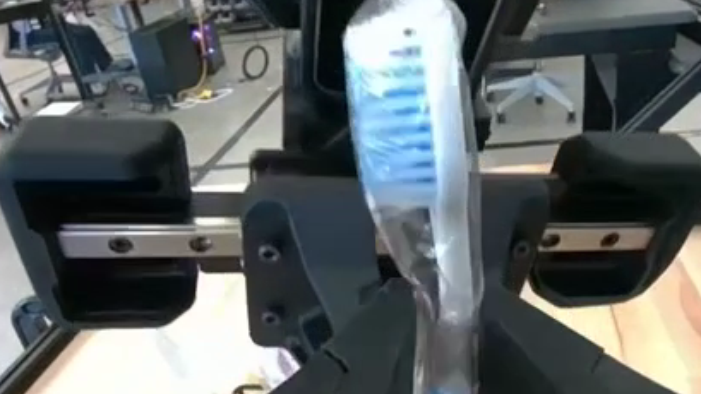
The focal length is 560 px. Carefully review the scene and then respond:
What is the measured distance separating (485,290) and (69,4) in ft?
15.303

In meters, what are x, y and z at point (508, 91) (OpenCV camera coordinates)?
(0.910, -0.607, 3.145)

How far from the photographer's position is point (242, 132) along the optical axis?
3.484m

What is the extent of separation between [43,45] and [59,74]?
0.754ft

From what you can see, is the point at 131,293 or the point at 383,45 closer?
the point at 383,45

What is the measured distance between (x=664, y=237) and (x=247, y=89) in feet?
14.076

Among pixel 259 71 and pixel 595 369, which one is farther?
pixel 259 71

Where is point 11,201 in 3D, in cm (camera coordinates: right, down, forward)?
(-7.8, 0.1, 13.3)

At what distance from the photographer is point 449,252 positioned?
97 millimetres

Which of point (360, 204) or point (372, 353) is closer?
point (372, 353)

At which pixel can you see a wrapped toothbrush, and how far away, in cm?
(415,167), 9.6 cm

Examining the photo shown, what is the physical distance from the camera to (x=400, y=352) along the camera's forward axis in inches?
2.98

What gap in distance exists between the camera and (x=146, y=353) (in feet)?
1.814

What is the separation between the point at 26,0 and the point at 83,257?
4.305 meters

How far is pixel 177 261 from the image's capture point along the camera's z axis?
174 mm

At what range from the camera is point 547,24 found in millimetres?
883

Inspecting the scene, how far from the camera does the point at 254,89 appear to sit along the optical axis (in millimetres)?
4260

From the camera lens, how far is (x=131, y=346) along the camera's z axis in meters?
0.565
